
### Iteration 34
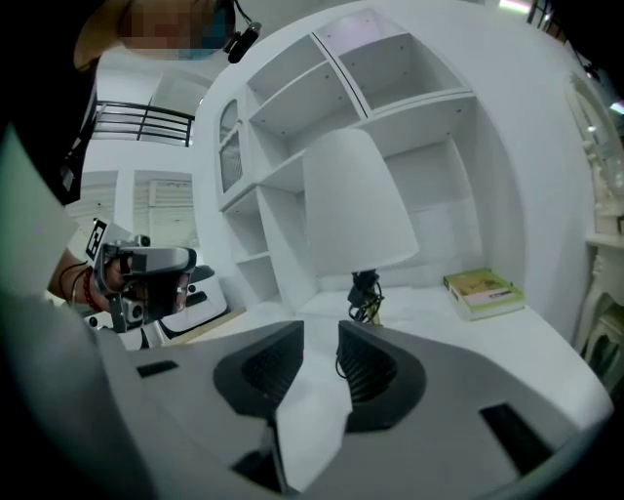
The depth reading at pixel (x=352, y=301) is 203 millimetres.
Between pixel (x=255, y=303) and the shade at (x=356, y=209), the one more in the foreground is the shade at (x=356, y=209).
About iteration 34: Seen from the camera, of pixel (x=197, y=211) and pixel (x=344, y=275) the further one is pixel (x=197, y=211).

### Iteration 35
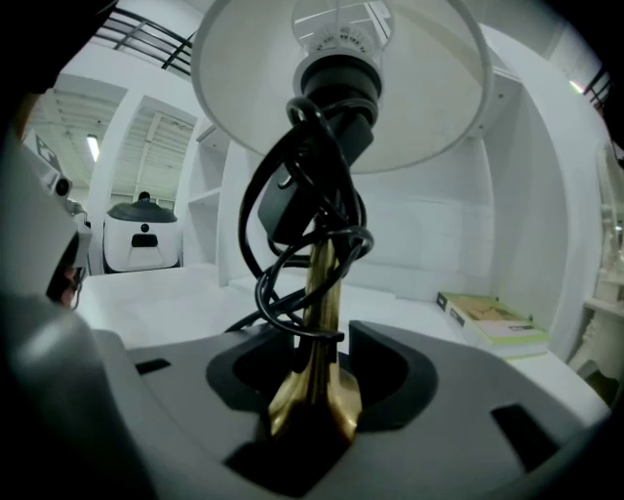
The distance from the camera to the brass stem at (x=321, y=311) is 82 millimetres.

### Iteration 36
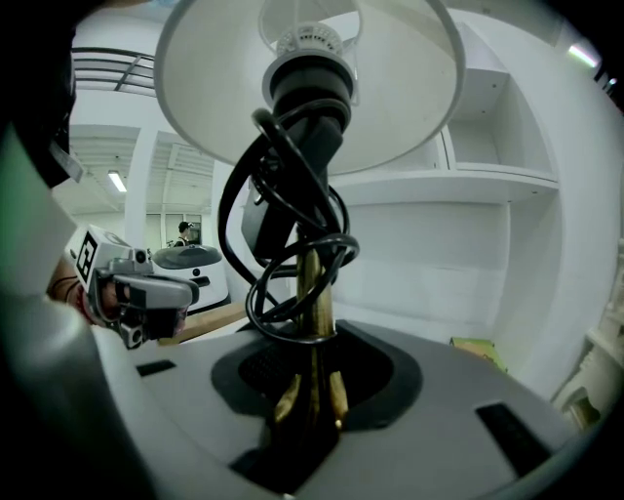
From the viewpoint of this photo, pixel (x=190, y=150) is 1624 millimetres away.
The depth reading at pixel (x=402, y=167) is 440 millimetres.
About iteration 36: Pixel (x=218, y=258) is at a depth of 1019 millimetres.
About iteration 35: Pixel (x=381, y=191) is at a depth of 390 millimetres.
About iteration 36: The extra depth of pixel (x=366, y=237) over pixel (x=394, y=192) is 184 millimetres.
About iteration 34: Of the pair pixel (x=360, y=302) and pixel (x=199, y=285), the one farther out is pixel (x=199, y=285).
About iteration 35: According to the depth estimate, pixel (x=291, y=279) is 427 millimetres from the camera.
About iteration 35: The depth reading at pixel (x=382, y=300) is 321 millimetres.
